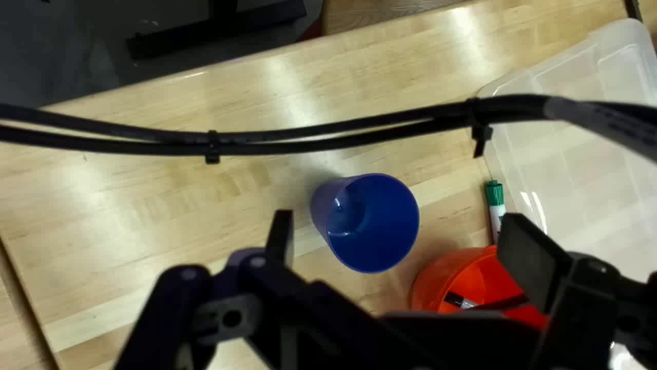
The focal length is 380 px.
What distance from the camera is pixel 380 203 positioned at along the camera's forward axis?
1.226ft

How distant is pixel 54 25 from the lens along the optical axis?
1068 millimetres

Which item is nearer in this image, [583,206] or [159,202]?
[159,202]

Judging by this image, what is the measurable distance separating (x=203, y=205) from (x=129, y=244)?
7.3 cm

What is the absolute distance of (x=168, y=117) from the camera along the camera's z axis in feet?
1.14

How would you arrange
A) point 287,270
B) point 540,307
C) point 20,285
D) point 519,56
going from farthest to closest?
point 519,56
point 20,285
point 540,307
point 287,270

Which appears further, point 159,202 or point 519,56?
point 519,56

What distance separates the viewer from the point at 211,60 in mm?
1168

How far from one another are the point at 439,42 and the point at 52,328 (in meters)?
0.47

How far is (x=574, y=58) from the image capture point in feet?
1.51

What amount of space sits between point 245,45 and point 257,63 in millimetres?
915

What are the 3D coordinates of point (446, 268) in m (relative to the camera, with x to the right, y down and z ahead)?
(0.114, 0.081, 0.365)

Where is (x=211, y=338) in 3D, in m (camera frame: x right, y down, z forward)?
(-0.034, 0.045, 0.110)

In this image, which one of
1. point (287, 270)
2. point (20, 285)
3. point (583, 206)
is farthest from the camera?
point (583, 206)

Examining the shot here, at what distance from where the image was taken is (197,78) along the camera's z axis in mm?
351

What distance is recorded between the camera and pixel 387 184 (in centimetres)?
33.5

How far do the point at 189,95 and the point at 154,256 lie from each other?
15.3 cm

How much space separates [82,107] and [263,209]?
0.18m

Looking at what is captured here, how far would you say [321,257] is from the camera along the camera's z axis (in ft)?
1.30

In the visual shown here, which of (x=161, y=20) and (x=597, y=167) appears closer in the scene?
(x=597, y=167)

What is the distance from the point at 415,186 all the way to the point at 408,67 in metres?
0.13

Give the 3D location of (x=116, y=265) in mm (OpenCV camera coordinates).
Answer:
(-193, 73, 342)

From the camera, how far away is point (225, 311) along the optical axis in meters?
0.11
